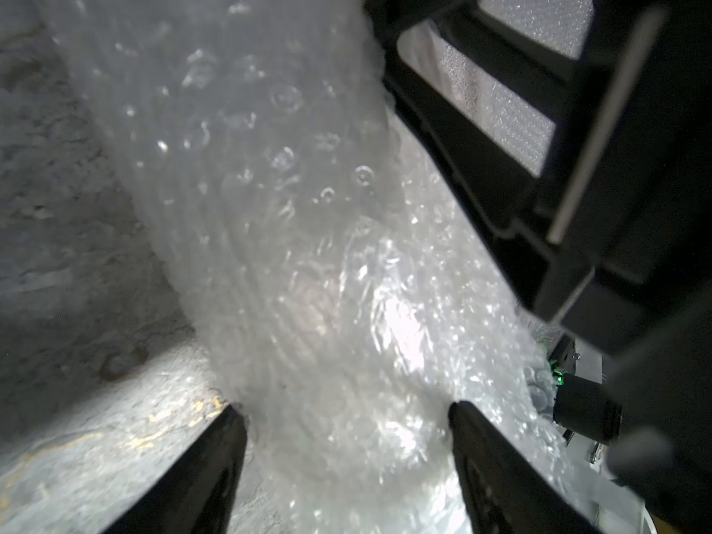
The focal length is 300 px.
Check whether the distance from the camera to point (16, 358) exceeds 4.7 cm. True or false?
true

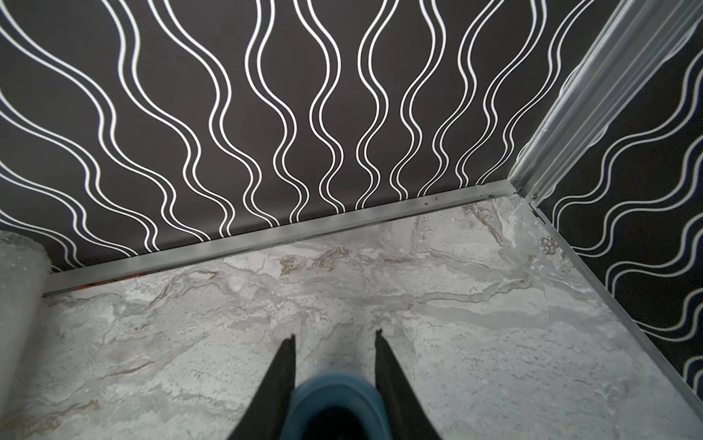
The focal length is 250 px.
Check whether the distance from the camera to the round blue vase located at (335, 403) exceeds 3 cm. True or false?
true

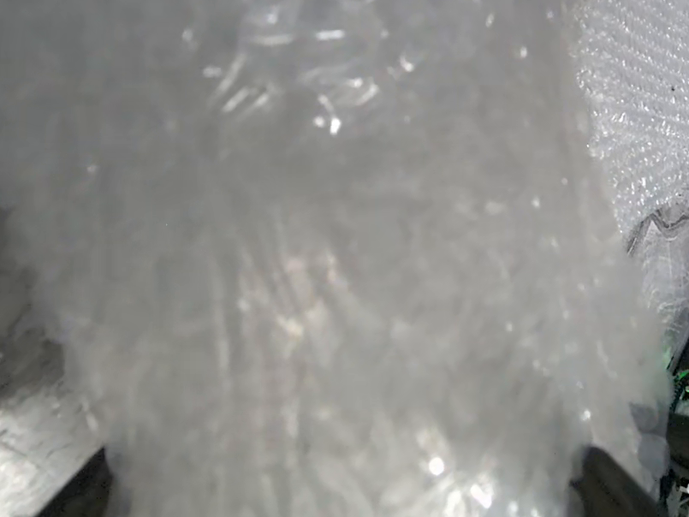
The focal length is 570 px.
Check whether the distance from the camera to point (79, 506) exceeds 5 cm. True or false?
true

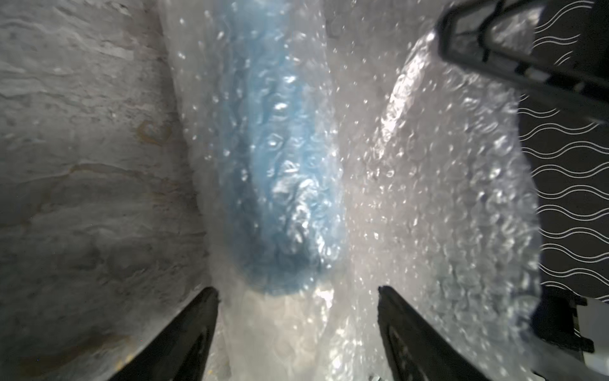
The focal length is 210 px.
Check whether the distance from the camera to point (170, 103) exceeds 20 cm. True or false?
false

